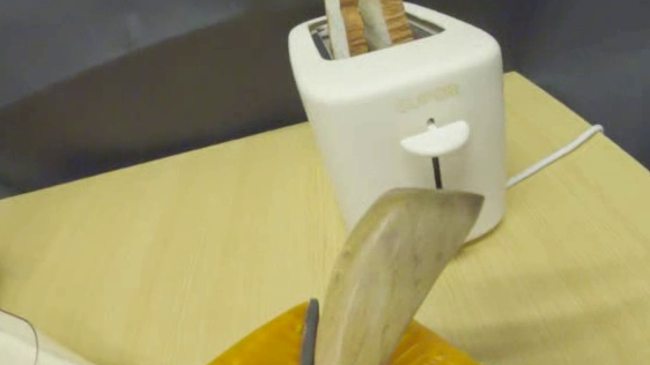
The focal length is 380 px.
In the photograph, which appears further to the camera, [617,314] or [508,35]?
[508,35]

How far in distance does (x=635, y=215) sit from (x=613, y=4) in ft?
1.06

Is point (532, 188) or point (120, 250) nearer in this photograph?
point (532, 188)

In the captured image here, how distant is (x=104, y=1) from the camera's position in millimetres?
366

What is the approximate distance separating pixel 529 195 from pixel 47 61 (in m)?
0.61

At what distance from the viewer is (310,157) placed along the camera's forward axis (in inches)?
16.06

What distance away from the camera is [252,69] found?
17.28 inches

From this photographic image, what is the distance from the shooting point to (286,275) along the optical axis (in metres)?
0.28

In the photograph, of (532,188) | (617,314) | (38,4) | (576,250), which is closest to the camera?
(617,314)

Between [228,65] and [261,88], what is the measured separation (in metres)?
0.05

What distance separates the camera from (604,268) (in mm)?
202

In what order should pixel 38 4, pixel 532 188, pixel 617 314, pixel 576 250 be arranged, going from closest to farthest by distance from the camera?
1. pixel 617 314
2. pixel 576 250
3. pixel 532 188
4. pixel 38 4

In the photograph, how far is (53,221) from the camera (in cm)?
45.0

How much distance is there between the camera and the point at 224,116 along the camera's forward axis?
486 millimetres

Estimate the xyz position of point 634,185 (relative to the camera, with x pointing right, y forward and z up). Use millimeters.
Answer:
(263, 247, -7)

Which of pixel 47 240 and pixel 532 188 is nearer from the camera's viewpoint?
pixel 532 188

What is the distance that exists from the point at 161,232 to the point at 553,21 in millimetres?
528

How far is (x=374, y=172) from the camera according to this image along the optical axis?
211 mm

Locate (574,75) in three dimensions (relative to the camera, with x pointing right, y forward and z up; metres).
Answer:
(0.323, 0.401, 0.154)

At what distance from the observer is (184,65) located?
1.411 ft

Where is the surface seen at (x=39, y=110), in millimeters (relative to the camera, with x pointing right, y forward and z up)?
(-450, 464, 121)

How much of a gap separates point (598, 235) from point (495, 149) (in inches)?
4.63

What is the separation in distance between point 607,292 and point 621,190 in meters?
0.12
